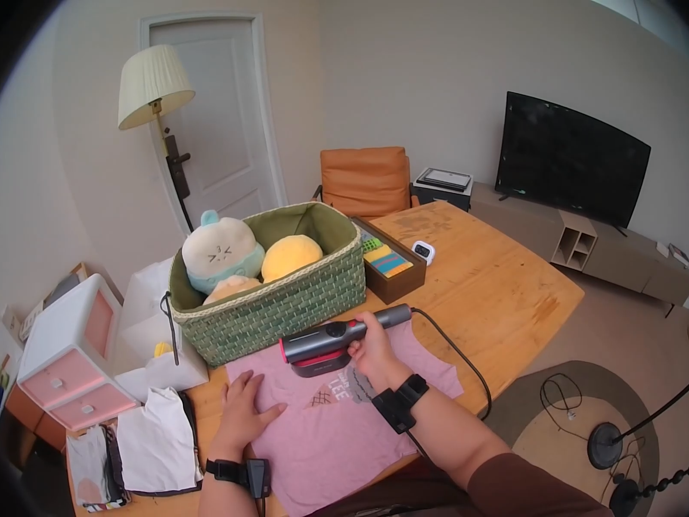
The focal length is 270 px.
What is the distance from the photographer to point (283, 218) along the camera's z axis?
0.687 meters

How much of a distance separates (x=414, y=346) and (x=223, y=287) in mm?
414

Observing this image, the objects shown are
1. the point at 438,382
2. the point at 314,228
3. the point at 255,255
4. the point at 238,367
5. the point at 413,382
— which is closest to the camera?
the point at 413,382

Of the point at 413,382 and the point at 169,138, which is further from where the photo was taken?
the point at 169,138

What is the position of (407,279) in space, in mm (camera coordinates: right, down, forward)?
(140, 46, 580)

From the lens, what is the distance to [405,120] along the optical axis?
1605 mm

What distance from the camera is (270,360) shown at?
1.623ft

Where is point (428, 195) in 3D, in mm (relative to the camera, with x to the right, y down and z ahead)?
(533, -406, 1601)

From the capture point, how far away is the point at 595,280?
3.810ft

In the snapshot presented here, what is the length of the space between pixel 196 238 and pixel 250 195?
1.382 m

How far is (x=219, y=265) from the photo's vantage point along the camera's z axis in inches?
21.67

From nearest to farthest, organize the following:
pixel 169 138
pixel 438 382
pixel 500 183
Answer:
pixel 438 382 → pixel 169 138 → pixel 500 183

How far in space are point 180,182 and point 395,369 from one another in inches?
60.73

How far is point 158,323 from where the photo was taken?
1.544 feet

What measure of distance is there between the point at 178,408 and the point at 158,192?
1.282 meters

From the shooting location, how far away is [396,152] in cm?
158.9

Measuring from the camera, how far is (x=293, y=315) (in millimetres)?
507

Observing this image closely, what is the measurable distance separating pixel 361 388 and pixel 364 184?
4.456ft

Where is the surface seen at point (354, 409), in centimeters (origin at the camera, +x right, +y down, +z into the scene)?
(1.3, 25.8, 40.2)

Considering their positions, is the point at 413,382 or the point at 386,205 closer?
the point at 413,382

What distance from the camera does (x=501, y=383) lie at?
40.1 centimetres

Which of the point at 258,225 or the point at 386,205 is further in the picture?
the point at 386,205

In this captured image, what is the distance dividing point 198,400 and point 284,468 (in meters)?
0.230
